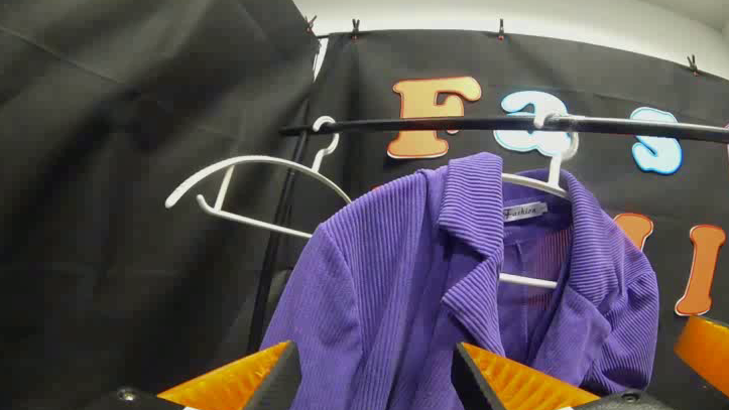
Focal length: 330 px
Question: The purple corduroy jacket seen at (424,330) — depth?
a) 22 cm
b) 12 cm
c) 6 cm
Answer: a

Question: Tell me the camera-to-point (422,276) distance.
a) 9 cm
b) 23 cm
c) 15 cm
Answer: b

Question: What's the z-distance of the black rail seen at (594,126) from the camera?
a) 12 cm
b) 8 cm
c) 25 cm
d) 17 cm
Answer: c

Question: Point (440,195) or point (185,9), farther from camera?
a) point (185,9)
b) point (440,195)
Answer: a

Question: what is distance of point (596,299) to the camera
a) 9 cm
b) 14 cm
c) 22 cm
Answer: c

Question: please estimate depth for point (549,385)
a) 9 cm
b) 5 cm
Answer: a

